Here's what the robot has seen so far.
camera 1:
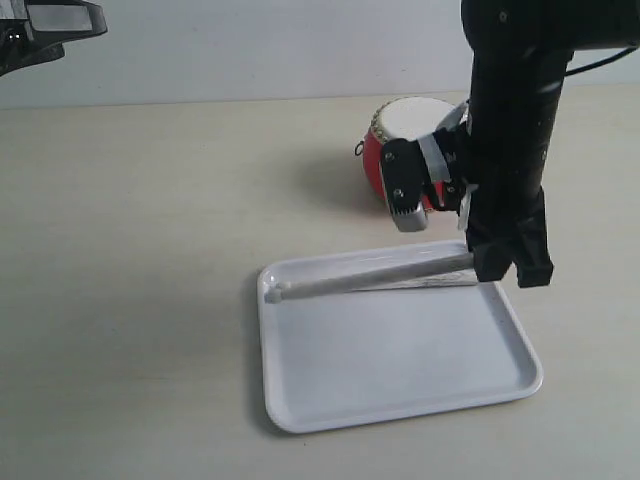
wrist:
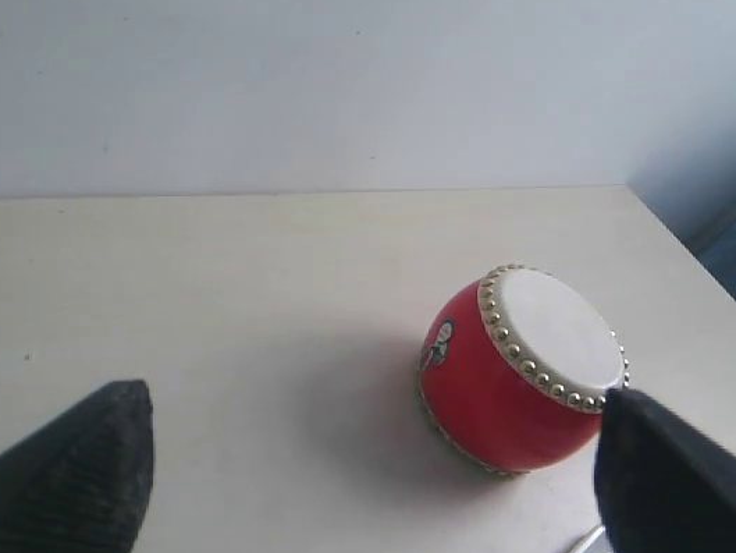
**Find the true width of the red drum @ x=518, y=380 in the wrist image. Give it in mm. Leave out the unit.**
133

